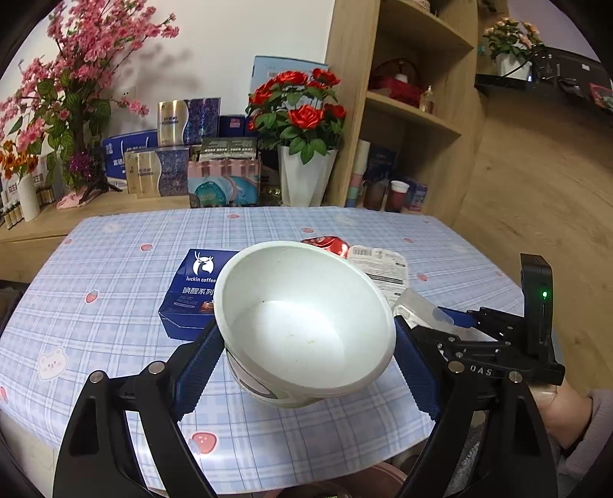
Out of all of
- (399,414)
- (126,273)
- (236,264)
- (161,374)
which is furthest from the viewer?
(126,273)

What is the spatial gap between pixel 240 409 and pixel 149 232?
42.6 cm

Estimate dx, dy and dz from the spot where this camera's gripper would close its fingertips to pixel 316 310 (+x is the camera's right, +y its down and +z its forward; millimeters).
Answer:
(8, 1, 15)

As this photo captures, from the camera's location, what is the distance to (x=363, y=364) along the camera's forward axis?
10.3 centimetres

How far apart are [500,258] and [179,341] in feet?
3.036

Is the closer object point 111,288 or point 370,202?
point 111,288

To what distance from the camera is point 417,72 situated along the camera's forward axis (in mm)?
695

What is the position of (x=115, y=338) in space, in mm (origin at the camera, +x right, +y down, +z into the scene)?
(-248, 110, 221)

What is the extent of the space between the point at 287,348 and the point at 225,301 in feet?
0.151

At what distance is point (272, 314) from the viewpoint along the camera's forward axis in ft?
0.451

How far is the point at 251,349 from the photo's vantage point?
114mm

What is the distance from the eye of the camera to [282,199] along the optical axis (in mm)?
748

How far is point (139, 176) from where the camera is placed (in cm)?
62.2

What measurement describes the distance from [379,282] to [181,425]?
332 millimetres

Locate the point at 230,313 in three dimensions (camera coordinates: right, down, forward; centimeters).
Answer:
(-3.7, 3.0, 11.3)

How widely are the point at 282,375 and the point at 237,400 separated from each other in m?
0.144

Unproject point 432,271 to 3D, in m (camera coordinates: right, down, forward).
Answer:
(0.283, 0.036, 0.467)

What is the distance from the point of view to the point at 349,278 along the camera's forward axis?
0.439 ft

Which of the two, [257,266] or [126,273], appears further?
[126,273]

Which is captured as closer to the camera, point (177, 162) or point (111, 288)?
point (111, 288)

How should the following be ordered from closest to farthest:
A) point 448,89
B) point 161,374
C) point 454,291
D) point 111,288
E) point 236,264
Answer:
point 161,374, point 236,264, point 111,288, point 454,291, point 448,89

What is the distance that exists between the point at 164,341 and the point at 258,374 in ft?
0.778

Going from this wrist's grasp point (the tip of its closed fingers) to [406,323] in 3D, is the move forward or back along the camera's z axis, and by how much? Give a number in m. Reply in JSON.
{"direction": "back", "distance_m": 0.027}

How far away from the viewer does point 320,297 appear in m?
0.144

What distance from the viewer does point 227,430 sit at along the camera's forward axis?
17.2cm

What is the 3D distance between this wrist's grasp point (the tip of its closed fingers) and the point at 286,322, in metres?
0.014

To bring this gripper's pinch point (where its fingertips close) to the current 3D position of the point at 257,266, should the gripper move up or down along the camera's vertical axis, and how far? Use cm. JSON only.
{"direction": "up", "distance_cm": 2.8}
